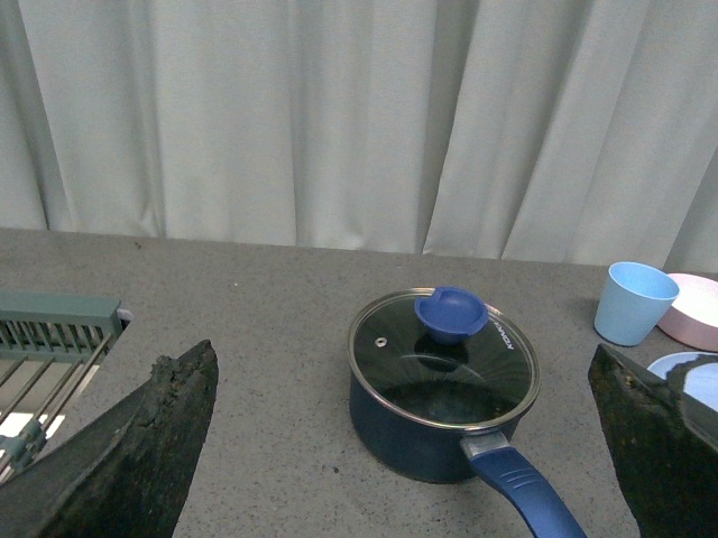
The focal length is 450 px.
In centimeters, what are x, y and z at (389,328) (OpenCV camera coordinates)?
(3.1, 5.2, 44.0)

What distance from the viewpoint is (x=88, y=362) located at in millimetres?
532

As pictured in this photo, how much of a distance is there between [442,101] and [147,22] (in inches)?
15.11

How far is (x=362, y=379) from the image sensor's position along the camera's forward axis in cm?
36.6

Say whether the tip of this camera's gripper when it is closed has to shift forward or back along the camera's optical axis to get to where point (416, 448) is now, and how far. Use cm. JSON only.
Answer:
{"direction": "forward", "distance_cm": 25.1}

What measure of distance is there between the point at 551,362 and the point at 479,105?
33.0 cm

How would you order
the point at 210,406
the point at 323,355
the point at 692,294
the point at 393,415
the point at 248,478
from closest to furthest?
1. the point at 210,406
2. the point at 393,415
3. the point at 248,478
4. the point at 323,355
5. the point at 692,294

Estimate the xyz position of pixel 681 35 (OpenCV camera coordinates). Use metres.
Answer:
(0.389, -0.291, 0.536)

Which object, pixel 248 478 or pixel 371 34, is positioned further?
pixel 371 34

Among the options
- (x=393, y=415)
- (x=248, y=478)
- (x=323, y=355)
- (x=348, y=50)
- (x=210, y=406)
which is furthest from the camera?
(x=348, y=50)

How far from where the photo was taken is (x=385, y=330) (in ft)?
1.436

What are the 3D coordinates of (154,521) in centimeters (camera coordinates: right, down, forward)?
(-3.5, 4.2, 7.6)

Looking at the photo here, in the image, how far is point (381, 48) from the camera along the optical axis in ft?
1.780

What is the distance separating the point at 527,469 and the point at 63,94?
67.7cm

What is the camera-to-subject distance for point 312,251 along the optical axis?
698 millimetres

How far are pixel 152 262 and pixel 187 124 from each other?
204mm

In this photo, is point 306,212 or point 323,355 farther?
point 306,212

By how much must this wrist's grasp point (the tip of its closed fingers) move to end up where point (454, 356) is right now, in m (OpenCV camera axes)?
(0.077, 0.055, 0.307)

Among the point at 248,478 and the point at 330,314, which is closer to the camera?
the point at 248,478

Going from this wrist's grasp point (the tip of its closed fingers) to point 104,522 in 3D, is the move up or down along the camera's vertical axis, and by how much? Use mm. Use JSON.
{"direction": "down", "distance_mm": 17}

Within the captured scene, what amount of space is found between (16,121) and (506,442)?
741 mm

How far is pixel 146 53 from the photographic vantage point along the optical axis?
569 millimetres

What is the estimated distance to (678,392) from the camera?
8.1 centimetres

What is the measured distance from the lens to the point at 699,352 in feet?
1.752

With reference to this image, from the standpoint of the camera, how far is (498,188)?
65.6cm

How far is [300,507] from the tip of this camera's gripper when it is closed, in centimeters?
31.6

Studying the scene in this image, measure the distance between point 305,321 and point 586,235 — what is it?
456 mm
